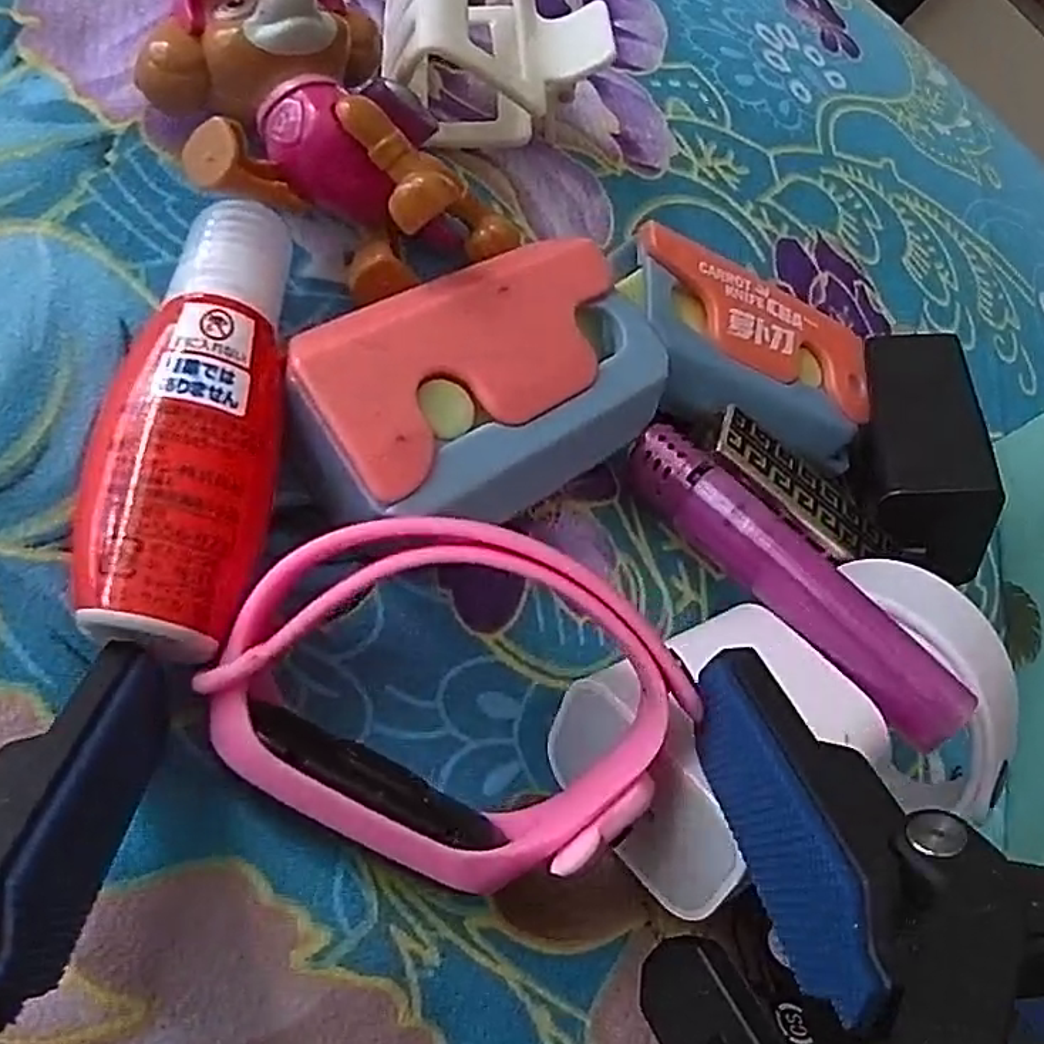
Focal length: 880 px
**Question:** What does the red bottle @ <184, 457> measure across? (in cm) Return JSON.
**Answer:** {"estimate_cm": 2.8}

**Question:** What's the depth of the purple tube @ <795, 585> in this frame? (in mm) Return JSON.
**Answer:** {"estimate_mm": 143}

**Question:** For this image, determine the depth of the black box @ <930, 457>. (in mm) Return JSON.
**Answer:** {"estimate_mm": 170}

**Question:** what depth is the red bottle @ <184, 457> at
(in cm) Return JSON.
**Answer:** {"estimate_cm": 11.8}

